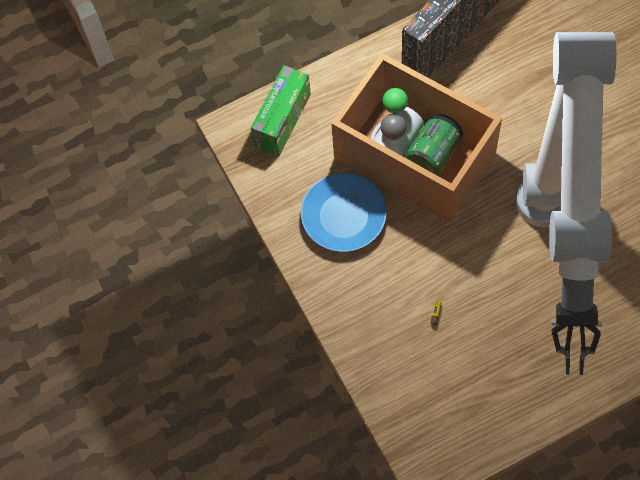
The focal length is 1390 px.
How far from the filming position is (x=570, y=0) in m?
3.238

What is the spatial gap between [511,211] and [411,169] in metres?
0.275

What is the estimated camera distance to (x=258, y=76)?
4.240 meters

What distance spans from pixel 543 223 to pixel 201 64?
5.243 feet

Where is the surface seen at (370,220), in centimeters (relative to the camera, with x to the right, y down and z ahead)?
(11.0, -4.3, 304.2)

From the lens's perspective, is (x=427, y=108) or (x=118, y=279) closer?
(x=427, y=108)

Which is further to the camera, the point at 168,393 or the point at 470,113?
the point at 168,393

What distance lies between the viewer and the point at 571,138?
2.417 meters

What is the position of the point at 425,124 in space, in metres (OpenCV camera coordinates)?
(0.232, -0.253, 3.061)

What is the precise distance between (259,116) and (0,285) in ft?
4.296

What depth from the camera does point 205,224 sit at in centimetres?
406.2

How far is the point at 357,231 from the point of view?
3.037 m

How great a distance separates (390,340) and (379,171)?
0.370 m

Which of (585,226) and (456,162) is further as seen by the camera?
(456,162)

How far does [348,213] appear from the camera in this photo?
3.054 meters

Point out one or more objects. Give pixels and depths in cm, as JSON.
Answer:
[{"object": "box", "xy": [281, 110], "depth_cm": 305.4}]

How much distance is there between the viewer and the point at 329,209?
3.059m

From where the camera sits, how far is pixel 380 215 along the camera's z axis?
303.3 centimetres
